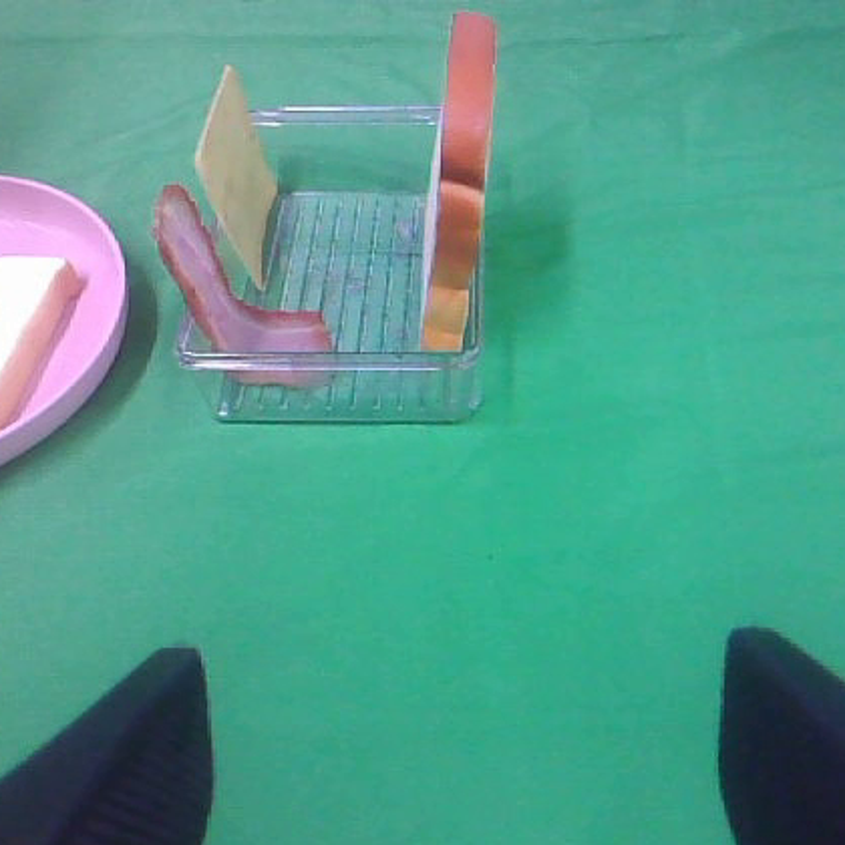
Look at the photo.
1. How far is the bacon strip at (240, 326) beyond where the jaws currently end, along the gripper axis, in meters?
0.36
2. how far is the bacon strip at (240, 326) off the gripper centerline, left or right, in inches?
left 4
